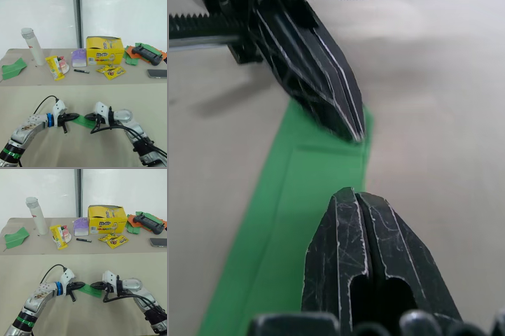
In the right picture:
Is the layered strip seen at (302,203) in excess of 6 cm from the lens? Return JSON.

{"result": true}

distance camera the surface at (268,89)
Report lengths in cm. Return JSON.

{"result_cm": 14.8}

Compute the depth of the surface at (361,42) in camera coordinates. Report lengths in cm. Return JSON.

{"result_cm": 17.3}

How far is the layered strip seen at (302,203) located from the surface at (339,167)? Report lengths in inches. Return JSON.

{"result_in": 0.9}

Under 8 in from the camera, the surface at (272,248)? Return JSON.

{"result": true}

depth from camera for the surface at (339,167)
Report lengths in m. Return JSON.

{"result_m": 0.117}

